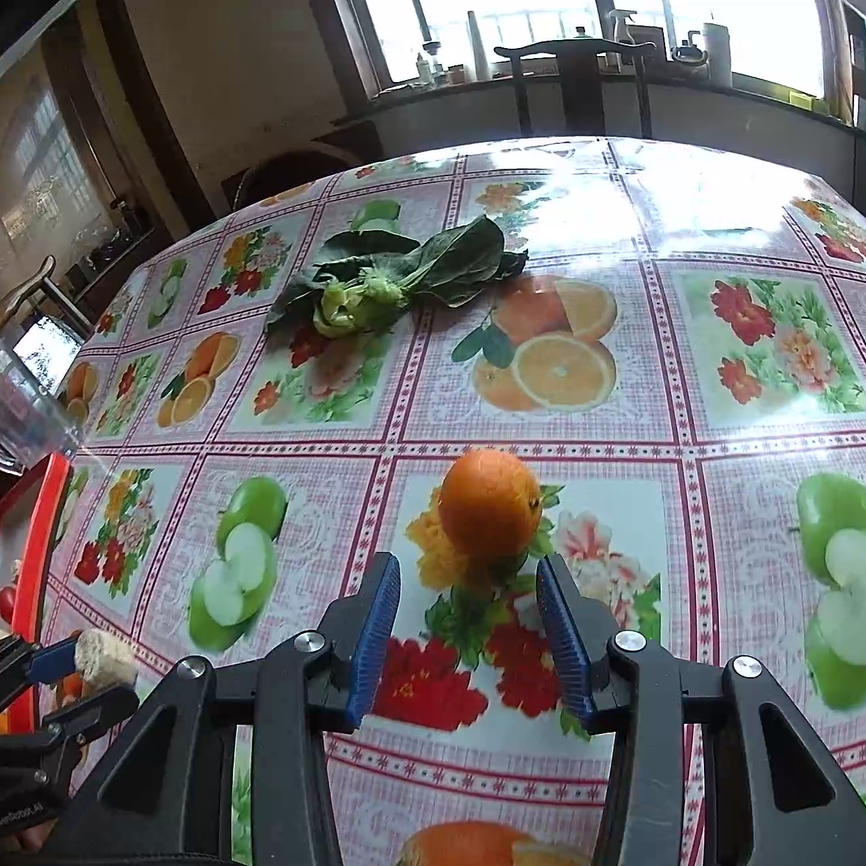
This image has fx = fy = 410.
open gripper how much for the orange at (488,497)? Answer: Just about 32 millimeters.
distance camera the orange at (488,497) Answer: The depth is 119 millimeters.
